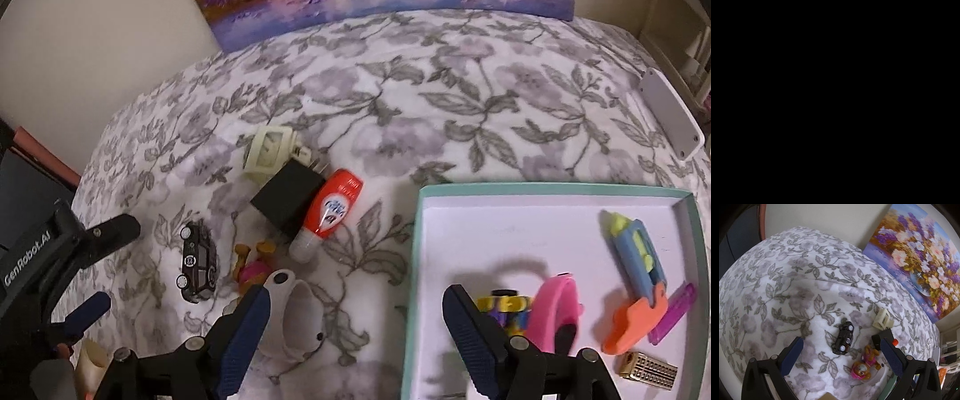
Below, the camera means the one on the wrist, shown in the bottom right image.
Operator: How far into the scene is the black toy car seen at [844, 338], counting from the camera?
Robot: About 172 mm.
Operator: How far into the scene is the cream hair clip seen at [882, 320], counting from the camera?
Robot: About 210 mm.
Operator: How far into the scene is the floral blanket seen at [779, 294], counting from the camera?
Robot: About 191 mm.
